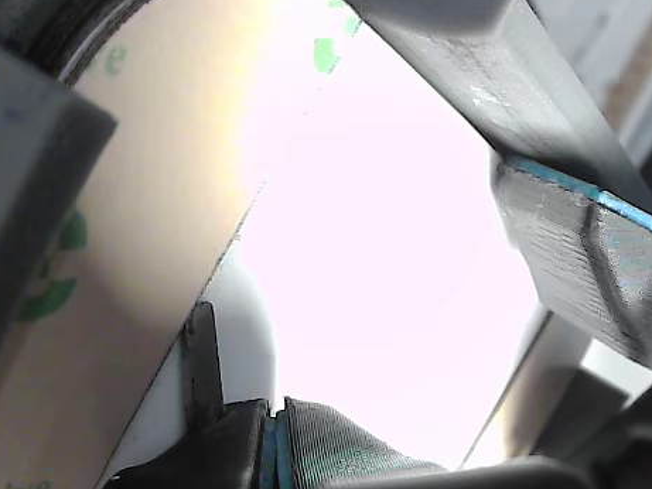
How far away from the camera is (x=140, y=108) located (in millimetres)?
91

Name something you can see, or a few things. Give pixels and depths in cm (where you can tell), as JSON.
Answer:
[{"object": "fixture wall", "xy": [488, 37], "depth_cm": 10.3}, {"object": "protective film", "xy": [106, 304]}]

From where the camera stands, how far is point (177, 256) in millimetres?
104

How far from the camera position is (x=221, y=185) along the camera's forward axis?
0.105m

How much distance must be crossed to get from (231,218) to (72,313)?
0.072ft

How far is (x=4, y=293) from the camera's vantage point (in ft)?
0.223

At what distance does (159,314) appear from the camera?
0.349 feet

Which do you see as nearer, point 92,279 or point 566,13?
point 92,279

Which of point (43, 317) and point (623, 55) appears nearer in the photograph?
point (43, 317)

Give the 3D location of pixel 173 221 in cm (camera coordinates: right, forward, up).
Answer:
(-1.6, 10.2, 0.2)

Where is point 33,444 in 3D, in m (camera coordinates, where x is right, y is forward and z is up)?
(-0.032, 0.099, -0.022)

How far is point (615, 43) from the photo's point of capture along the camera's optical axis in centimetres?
174.6

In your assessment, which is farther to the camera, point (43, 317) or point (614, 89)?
point (614, 89)

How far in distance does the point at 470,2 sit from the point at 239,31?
0.027 m

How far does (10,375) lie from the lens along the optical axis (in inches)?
3.66

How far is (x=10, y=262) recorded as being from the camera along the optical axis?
0.067 meters
